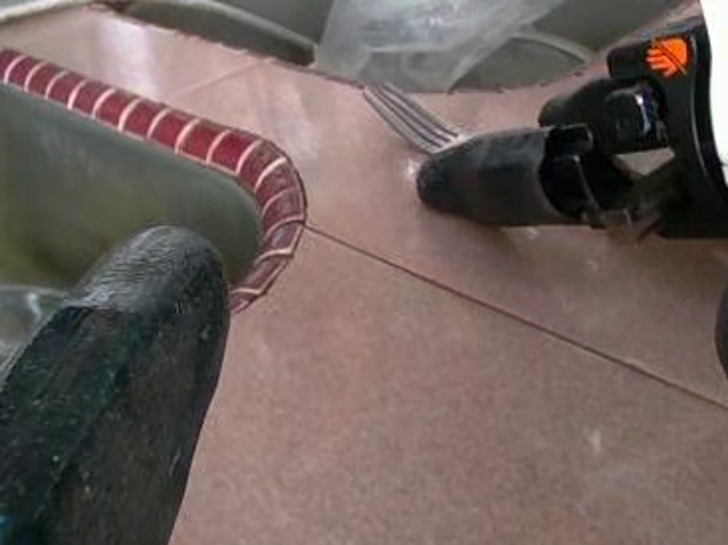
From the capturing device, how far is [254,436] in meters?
0.191

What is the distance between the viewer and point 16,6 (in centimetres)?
45.5

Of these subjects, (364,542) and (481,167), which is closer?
(364,542)

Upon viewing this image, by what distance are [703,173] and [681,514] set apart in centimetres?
8.8

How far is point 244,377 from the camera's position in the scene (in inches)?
8.18

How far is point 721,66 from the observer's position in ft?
0.625

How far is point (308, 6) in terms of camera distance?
2.170ft

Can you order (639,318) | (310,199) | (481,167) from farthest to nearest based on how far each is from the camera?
(310,199)
(481,167)
(639,318)

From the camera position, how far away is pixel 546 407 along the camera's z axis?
0.192m

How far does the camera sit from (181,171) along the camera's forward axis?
1.126 ft

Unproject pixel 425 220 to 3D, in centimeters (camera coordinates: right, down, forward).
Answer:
(2.0, -1.7, 26.3)

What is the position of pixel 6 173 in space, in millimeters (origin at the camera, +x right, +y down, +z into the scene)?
(-194, -55, 446)

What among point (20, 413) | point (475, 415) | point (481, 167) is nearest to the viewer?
point (20, 413)

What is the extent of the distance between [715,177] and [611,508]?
3.60 inches

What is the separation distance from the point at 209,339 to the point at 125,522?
2.8 cm

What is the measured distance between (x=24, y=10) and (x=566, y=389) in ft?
1.314

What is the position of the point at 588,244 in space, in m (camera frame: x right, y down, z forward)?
(0.069, -0.009, 0.245)

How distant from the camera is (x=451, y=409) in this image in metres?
0.194

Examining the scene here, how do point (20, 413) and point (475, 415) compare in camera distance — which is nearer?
point (20, 413)

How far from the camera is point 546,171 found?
22.1cm

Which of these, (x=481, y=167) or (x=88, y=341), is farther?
(x=481, y=167)

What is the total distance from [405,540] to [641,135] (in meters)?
0.118

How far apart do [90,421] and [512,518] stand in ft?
0.397
